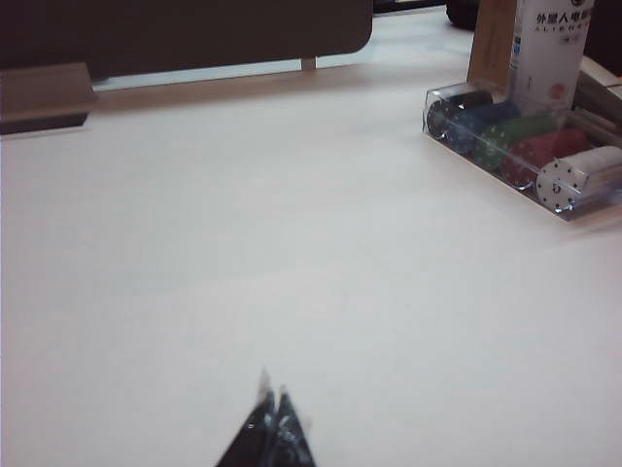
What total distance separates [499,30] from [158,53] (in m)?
0.463

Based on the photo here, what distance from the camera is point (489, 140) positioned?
42.4 centimetres

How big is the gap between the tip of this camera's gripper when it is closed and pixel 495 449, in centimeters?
16.7

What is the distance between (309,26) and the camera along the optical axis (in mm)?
666

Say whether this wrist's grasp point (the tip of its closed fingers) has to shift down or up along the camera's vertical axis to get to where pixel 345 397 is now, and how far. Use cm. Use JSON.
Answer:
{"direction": "down", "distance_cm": 5.3}

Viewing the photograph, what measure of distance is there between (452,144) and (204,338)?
1.080 feet

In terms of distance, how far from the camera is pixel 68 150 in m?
0.512

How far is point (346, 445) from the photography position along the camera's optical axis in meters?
0.220

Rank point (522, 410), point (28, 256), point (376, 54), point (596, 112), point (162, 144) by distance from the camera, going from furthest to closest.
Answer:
point (376, 54)
point (162, 144)
point (596, 112)
point (28, 256)
point (522, 410)

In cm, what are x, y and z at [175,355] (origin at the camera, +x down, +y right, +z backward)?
(7.5, -8.5, -26.8)

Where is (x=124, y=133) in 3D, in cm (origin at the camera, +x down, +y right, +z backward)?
(-12.0, -23.4, -54.2)

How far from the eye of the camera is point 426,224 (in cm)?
36.8

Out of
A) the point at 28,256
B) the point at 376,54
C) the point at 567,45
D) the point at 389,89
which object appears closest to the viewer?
the point at 28,256

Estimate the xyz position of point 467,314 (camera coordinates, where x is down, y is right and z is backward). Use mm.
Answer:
(53, 97, -285)

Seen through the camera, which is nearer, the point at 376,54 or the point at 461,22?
the point at 376,54

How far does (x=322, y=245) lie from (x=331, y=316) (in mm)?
76

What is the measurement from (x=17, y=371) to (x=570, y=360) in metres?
0.324

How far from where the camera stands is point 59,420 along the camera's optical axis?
237 millimetres

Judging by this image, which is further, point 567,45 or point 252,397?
point 567,45

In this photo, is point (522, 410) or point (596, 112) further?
point (596, 112)

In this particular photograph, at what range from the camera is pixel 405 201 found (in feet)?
1.297

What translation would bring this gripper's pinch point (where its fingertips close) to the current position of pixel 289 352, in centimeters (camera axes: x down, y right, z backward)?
(3.5, -0.8, -17.1)

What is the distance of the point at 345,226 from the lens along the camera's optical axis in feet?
1.213

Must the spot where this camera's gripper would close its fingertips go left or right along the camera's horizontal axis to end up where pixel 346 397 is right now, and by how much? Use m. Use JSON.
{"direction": "right", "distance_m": 0.025}

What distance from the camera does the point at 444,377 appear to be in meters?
0.249

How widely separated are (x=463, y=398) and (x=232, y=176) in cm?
30.2

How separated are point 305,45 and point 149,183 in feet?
1.213
